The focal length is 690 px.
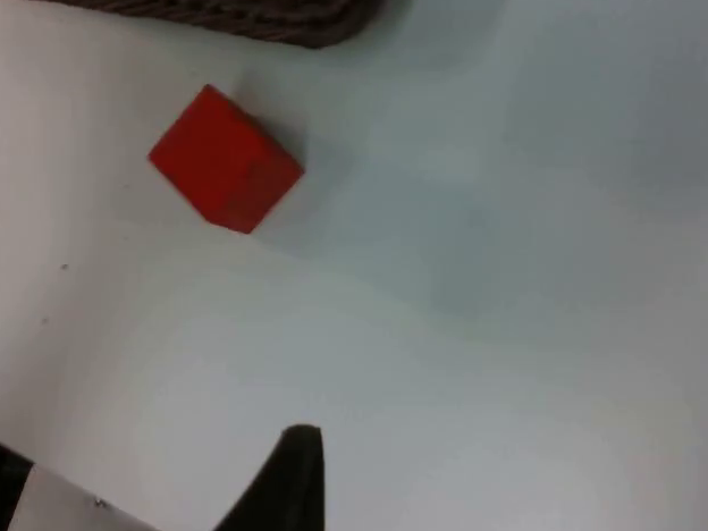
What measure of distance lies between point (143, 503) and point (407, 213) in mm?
216

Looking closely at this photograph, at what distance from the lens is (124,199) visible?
0.409m

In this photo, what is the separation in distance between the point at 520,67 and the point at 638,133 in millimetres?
67

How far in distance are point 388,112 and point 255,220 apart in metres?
0.092

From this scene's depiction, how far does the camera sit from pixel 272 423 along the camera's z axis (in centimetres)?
36.8

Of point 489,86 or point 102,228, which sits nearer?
point 489,86

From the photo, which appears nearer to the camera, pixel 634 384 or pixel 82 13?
pixel 634 384

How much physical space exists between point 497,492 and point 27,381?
27.7cm

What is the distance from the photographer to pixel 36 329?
41.4cm

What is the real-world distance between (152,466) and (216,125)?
190mm

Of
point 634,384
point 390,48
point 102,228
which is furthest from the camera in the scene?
point 102,228

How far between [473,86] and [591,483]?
0.204m

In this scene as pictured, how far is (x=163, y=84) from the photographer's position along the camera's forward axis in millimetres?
410

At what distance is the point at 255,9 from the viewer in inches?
13.03

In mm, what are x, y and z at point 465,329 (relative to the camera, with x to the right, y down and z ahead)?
(56, 32, 347)

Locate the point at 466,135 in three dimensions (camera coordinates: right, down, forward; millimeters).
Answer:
(58, -67, 358)

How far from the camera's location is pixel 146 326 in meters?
0.395

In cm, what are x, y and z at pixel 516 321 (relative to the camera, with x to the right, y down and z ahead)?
(8.0, 2.8, 34.1)

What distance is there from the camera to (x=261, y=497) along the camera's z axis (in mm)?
88

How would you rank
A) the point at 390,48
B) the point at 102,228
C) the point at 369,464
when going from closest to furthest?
the point at 369,464, the point at 390,48, the point at 102,228

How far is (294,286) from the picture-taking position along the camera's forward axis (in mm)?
374

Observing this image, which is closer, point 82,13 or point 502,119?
point 502,119

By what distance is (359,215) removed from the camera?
1.211 ft
